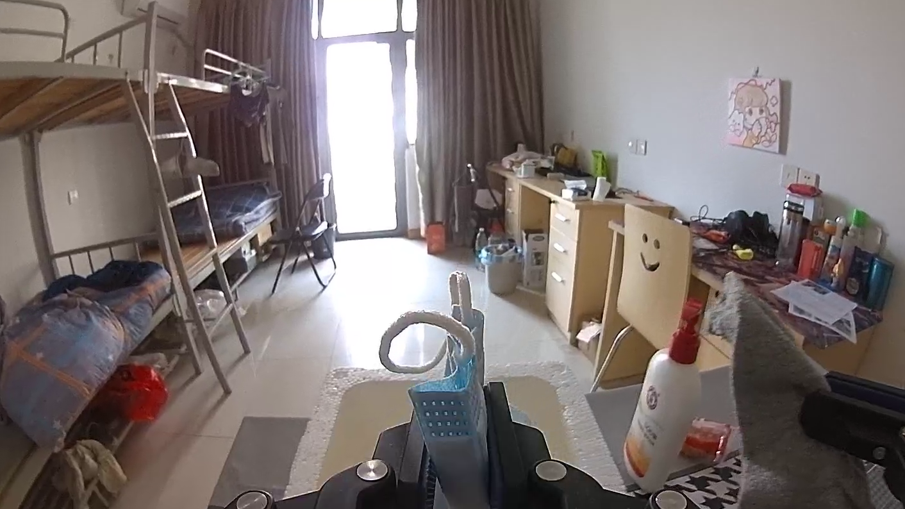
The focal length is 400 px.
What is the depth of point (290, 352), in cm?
192.0
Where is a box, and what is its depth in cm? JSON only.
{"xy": [532, 241], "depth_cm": 250.9}
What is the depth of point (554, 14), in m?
2.727
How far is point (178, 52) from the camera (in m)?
2.439
